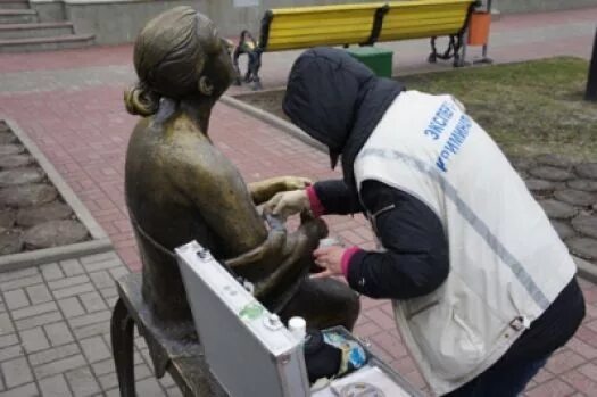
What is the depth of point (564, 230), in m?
5.05
